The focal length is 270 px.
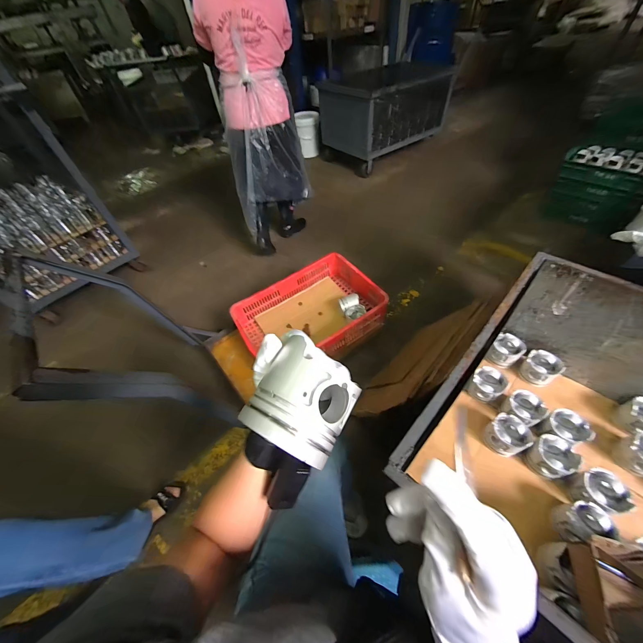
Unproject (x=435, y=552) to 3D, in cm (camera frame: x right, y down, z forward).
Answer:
(7.5, 15.3, 17.9)

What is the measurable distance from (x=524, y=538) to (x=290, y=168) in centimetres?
182.6

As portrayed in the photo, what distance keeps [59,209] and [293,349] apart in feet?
6.972

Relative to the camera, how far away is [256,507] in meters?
0.332

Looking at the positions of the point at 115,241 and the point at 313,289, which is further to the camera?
the point at 115,241

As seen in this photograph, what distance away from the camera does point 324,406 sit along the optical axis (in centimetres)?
26.7

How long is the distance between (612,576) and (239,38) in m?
2.079

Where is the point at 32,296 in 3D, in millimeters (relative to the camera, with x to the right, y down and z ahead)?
(-1631, -140, 1525)

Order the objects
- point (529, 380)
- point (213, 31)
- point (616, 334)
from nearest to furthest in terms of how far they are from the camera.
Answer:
point (616, 334)
point (529, 380)
point (213, 31)

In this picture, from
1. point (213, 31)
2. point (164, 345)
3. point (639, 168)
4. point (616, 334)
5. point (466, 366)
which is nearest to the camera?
point (466, 366)

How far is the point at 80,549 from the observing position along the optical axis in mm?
742

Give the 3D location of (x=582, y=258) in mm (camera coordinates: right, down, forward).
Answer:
(1583, -382, 1643)

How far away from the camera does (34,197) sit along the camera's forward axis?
63.65 inches

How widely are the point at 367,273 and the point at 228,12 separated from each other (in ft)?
4.184

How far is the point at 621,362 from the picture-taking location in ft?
2.446

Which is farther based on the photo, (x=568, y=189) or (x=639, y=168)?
(x=568, y=189)

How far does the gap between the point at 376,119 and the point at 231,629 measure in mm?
2925

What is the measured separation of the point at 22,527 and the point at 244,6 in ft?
6.319

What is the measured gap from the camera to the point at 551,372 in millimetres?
841

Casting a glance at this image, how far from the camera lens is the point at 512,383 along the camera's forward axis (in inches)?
36.03

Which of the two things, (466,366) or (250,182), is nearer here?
(466,366)

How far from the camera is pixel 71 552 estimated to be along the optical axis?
2.371 ft

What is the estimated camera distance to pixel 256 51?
1231mm
